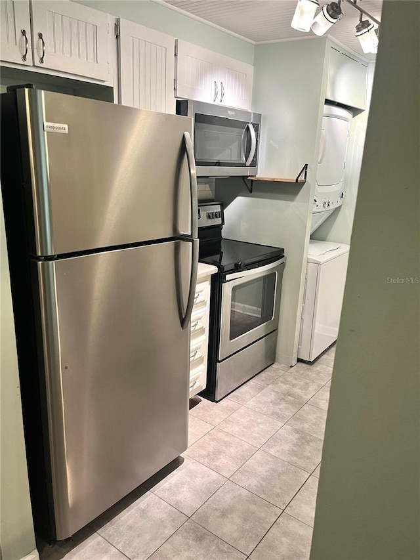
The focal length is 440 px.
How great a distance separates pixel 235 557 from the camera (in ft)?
5.83

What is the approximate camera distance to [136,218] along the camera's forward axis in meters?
1.75

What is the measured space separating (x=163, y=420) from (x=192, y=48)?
2007 mm

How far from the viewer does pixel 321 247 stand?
12.2 ft

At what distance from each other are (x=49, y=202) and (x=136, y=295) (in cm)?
54

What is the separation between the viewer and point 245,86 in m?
3.03

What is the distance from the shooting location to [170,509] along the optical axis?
2.01 metres

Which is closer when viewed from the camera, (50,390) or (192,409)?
(50,390)

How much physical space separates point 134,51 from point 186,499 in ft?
7.11

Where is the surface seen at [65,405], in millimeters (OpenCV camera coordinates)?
(-534, 463, 1622)

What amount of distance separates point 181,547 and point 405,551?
1.28m

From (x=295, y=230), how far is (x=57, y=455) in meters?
2.21

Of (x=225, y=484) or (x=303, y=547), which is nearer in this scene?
(x=303, y=547)

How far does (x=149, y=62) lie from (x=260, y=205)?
55.1 inches

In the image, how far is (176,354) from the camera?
6.89ft

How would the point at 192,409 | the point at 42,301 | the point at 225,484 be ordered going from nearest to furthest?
the point at 42,301
the point at 225,484
the point at 192,409

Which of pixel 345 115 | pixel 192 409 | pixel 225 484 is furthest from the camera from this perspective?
pixel 345 115

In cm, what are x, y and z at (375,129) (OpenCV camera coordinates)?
(25, -23, 67)

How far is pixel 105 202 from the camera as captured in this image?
1.61m

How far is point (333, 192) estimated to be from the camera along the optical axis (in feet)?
11.5

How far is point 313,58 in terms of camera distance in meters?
2.87

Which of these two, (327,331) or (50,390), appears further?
(327,331)

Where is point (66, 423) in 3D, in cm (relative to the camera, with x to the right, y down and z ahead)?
(-54, 54, 164)
